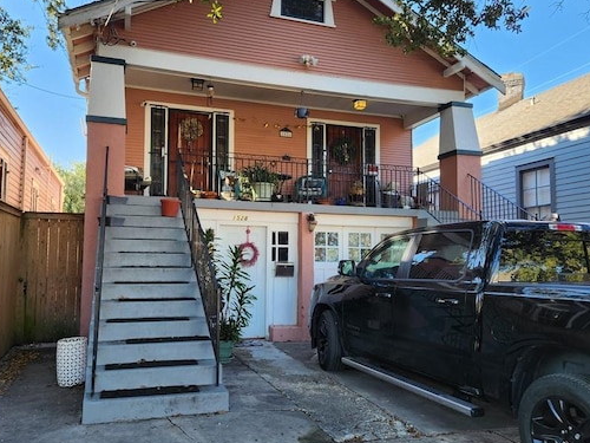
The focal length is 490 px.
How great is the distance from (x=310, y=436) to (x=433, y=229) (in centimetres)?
226

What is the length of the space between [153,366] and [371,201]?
7.58 meters

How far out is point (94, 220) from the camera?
749 cm

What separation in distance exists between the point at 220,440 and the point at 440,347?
2001 millimetres

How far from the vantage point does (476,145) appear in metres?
10.2

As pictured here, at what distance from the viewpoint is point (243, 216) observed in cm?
898

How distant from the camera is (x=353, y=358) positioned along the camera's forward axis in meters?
5.78

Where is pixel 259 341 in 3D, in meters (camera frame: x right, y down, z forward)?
(-0.65, 2.15, 8.64)

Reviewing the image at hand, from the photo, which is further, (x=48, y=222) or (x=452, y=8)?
(x=48, y=222)

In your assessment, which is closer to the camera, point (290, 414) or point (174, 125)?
point (290, 414)

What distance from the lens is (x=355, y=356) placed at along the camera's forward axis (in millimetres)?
5730

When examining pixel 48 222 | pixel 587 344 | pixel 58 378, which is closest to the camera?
pixel 587 344

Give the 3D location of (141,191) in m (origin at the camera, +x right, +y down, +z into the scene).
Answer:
(-3.14, -0.60, 9.81)

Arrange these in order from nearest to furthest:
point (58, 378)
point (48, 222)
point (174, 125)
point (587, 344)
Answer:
point (587, 344)
point (58, 378)
point (48, 222)
point (174, 125)

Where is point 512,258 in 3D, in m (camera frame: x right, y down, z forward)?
(1.73, 0.29, 3.90)

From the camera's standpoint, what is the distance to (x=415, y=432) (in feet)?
13.9

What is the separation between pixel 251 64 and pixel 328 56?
5.40 feet

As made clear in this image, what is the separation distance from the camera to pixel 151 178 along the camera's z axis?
1026 centimetres

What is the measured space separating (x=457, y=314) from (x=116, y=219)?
17.0 ft

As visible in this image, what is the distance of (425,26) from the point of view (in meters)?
6.47

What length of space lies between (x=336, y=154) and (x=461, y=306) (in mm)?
8112

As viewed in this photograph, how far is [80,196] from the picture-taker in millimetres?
36895

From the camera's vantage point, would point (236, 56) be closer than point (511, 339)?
No
